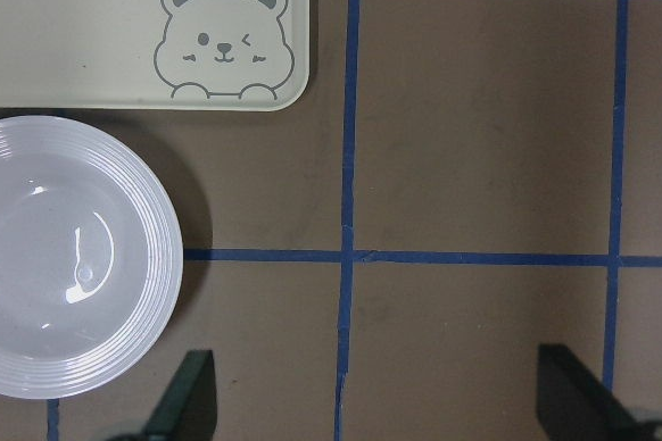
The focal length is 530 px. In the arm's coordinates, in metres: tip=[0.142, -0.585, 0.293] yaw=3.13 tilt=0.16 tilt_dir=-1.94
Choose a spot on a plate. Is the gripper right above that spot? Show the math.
Plate: pixel (64, 260)
Where the gripper would land: (330, 248)
Offset right in the picture ≈ -0.222 m
Offset up in the picture ≈ -0.003 m
Picture right, in the arm's axes = (cos(yaw), sin(yaw)) = (cos(3.13), sin(3.13)) = (-1.000, 0.012)
Picture up, in the arm's axes = (-sin(yaw), cos(yaw)) = (-0.012, -1.000)
Move = offset right × picture right + offset up × picture up = -0.222 × (-1.000, 0.012) + (-0.003) × (-0.012, -1.000) = (0.222, 0.000) m
New position = tip + move = (0.142, -0.585) + (0.222, 0.000) = (0.364, -0.585) m
Distance to move = √(0.222² + 0.000²) = 0.222 m
Lined up (within 0.02 m)? 0.222 ≥ 0.02, so no
